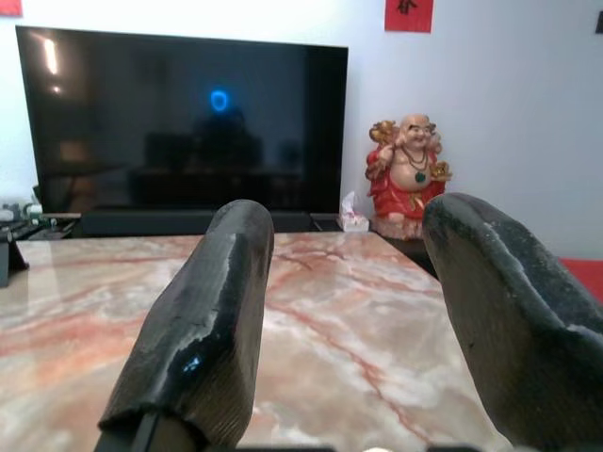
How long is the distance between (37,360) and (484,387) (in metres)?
0.450

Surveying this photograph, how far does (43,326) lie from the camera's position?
1.476 feet

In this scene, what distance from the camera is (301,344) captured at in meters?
0.427

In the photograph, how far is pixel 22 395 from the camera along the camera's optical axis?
33.8 cm

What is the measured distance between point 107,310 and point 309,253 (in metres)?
0.360

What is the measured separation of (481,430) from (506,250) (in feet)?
1.047

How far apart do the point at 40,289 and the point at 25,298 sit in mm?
30

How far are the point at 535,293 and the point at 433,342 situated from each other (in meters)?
0.414

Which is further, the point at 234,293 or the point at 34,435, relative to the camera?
the point at 34,435

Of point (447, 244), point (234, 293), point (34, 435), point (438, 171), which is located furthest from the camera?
point (438, 171)

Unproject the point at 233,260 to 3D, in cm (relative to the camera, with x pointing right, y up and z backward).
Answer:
(-1.2, -0.7, -6.7)

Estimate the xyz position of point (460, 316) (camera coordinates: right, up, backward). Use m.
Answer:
(0.037, -0.021, -0.085)

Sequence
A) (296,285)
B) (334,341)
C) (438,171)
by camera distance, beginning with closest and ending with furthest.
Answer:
(334,341)
(296,285)
(438,171)

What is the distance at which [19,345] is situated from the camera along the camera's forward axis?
0.412 meters

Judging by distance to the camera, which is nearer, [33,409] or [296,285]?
[33,409]

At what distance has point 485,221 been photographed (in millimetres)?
75

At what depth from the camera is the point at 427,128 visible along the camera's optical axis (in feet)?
4.465

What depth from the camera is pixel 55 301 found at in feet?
1.671

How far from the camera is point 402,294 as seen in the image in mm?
562

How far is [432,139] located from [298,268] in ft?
3.231

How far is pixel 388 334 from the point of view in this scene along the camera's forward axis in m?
0.452

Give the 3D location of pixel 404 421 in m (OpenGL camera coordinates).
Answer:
(0.091, -0.169, -0.319)

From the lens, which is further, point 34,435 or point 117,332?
point 117,332
